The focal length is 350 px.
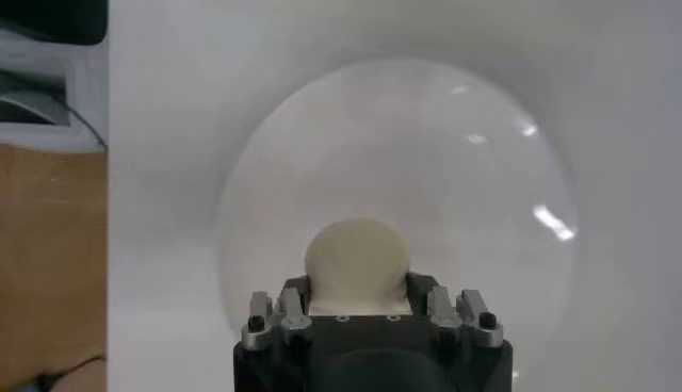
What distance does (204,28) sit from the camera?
0.290m

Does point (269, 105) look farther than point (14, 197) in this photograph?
No

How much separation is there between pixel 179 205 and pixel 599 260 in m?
0.403

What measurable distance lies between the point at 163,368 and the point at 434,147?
0.304 m

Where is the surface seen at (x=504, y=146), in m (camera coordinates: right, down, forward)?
(0.141, -0.047, 0.311)

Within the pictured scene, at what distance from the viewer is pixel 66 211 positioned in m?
1.055

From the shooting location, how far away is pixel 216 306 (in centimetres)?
30.6

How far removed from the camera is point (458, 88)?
0.973ft

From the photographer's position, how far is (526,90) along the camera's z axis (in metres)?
0.330

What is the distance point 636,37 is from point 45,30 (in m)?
1.005

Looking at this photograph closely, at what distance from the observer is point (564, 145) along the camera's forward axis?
0.338 metres

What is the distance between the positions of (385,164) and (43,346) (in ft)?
4.327

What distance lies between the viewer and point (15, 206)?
1.032 metres

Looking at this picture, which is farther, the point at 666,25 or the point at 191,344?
the point at 666,25

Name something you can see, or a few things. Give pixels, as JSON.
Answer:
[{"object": "baozi", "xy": [357, 264]}]

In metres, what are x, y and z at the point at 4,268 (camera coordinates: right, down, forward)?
(-1.010, 0.204, 1.043)

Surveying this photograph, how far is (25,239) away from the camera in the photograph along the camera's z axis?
104.4 cm

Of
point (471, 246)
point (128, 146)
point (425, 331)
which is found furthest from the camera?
point (471, 246)
